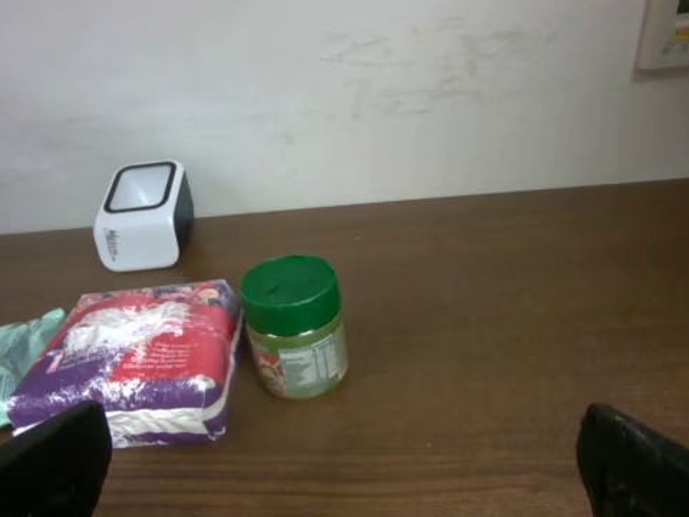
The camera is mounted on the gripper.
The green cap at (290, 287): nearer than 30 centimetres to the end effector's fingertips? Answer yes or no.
yes
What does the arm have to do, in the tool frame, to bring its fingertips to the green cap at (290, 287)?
left: 3.3 centimetres, then down: 7.5 centimetres, then forward: 19.8 centimetres
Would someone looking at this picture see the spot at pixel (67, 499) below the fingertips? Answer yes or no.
yes
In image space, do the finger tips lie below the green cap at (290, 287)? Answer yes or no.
yes
